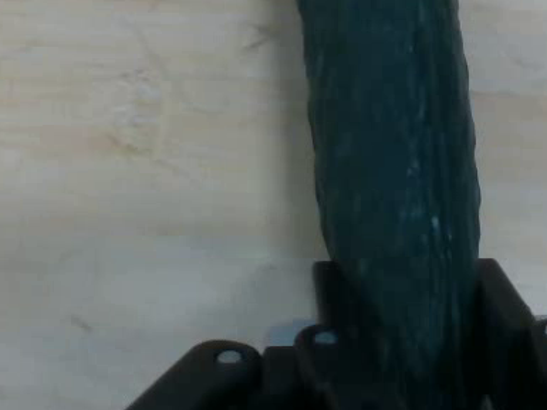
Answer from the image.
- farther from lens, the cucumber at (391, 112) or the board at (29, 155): board
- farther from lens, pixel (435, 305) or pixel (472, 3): pixel (472, 3)
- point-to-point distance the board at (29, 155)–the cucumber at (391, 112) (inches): 4.2
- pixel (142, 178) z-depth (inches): 9.1
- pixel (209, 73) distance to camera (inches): 9.4
